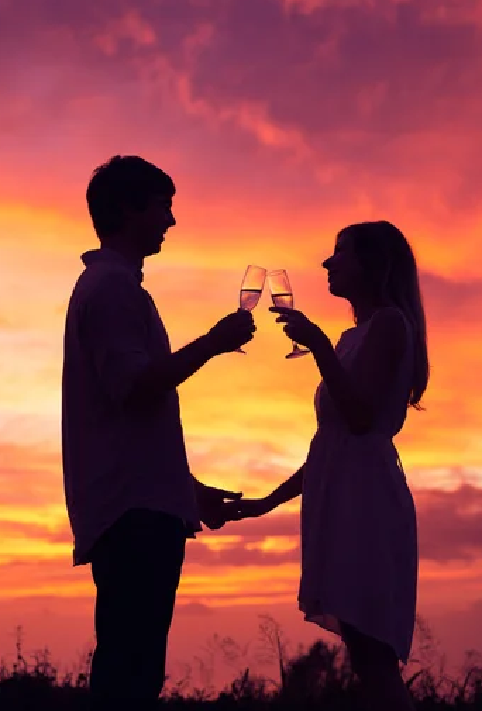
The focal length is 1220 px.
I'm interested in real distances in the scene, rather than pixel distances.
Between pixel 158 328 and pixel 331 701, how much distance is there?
4.47 meters

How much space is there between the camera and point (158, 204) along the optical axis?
5358 mm

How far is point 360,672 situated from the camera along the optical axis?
5.78 m

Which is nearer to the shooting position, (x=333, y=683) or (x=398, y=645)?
(x=398, y=645)

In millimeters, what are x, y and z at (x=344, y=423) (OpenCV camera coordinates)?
(513, 335, 6039)

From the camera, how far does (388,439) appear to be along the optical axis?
6.03m

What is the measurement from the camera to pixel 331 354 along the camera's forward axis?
5792 mm

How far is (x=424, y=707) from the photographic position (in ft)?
27.6

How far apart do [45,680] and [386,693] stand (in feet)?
14.2

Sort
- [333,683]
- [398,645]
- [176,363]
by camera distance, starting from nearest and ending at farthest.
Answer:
[176,363]
[398,645]
[333,683]

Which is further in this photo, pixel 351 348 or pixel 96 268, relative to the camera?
pixel 351 348

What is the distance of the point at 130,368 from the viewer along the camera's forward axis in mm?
4909

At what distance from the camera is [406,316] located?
6.18 m

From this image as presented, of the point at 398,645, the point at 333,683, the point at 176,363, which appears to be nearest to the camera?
the point at 176,363

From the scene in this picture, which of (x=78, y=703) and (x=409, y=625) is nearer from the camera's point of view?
(x=409, y=625)

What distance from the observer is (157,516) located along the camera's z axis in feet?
16.0

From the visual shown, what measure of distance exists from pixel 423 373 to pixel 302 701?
338cm

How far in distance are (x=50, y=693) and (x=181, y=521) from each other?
472cm

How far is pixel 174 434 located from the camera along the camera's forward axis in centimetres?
509

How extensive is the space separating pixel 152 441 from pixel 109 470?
21 cm

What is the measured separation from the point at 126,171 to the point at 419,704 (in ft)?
15.9

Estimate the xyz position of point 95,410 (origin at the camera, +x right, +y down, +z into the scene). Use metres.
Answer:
(-0.61, 0.23, 5.09)

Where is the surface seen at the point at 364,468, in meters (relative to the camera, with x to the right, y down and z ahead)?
(0.60, 0.55, 5.90)
